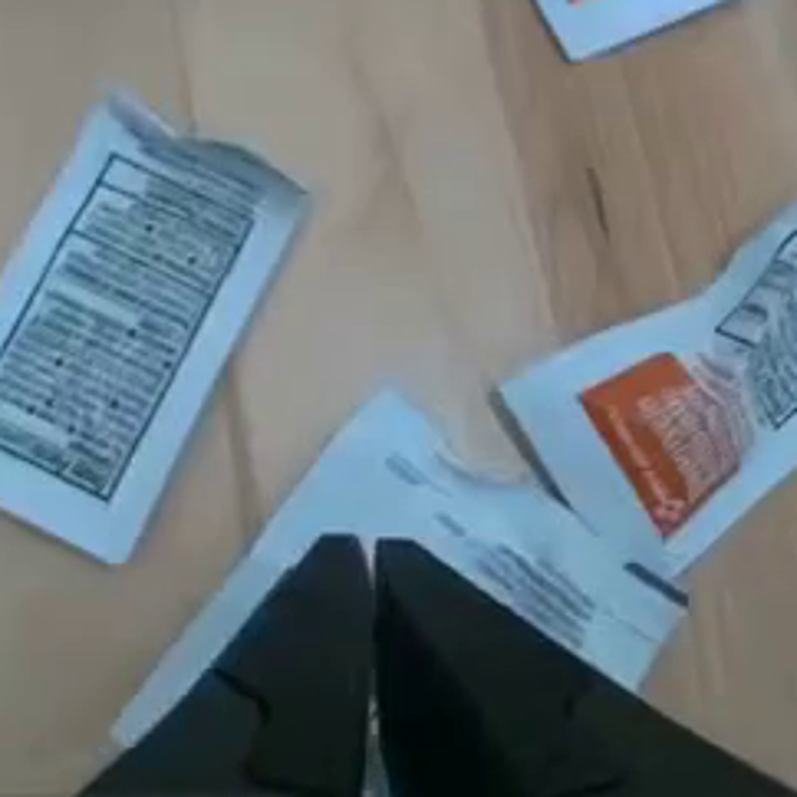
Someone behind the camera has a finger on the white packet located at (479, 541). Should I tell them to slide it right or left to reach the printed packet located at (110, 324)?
Left.
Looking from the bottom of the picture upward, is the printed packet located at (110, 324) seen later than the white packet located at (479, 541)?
Yes.
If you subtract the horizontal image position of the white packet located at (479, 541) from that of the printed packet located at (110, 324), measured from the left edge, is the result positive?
No.
